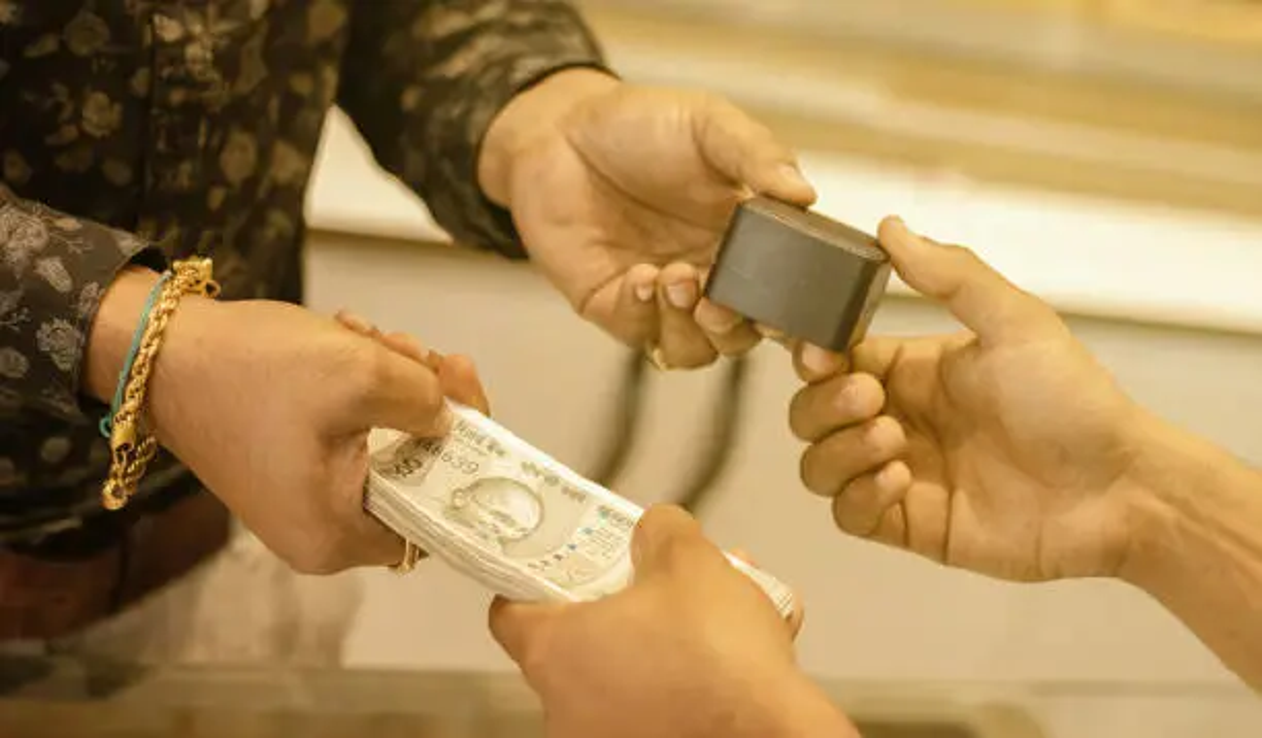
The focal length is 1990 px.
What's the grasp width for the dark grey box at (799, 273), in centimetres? 5.6 cm
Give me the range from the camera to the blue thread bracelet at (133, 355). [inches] 22.7 in
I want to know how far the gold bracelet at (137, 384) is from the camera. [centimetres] 57.8 cm
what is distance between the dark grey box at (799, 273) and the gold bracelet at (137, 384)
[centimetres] 21.6 cm
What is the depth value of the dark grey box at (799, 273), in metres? 0.654 m
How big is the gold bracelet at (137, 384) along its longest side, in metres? 0.077 m
